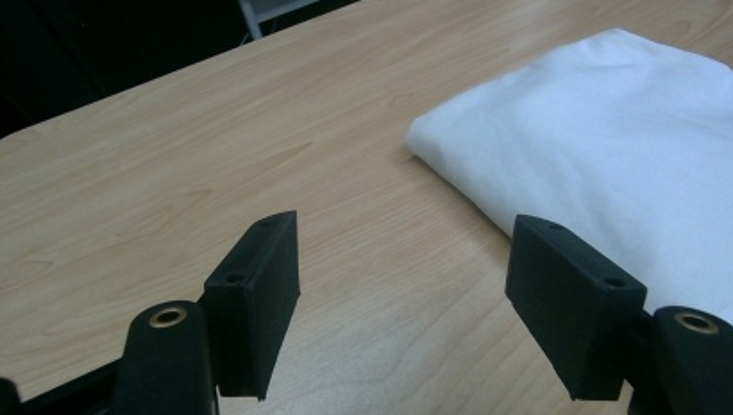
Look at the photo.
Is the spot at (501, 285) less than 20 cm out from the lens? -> Yes
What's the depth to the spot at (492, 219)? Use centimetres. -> Approximately 19 cm
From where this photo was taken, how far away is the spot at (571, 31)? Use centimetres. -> Approximately 31 cm
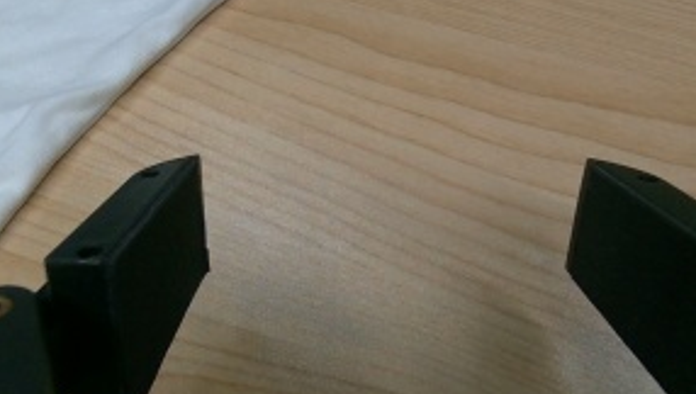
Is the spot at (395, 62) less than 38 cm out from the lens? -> Yes
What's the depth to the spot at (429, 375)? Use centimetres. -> Approximately 11 cm
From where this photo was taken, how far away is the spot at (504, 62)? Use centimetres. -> Approximately 16 cm
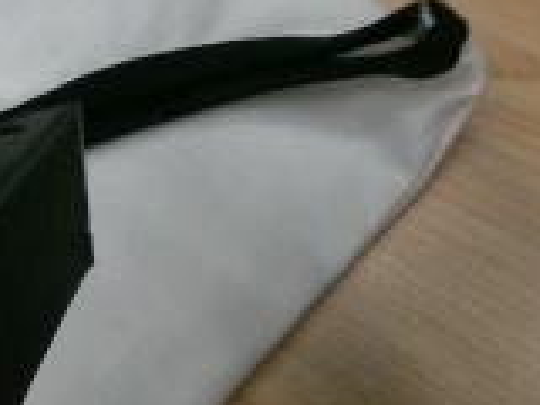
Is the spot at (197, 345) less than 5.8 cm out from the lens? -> No
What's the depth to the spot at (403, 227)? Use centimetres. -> Approximately 15 cm
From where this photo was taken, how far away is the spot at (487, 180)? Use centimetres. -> Approximately 15 cm
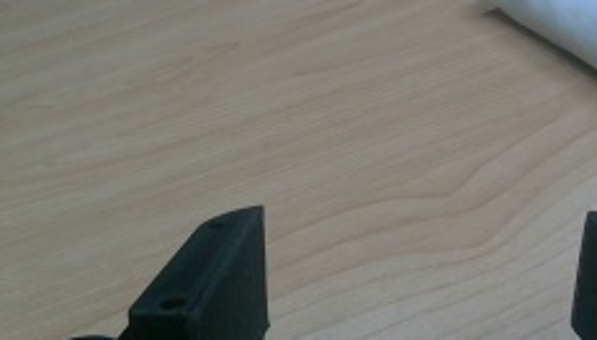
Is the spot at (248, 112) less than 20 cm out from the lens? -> No
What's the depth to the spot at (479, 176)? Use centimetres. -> Approximately 19 cm
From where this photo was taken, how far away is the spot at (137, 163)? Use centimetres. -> Approximately 25 cm
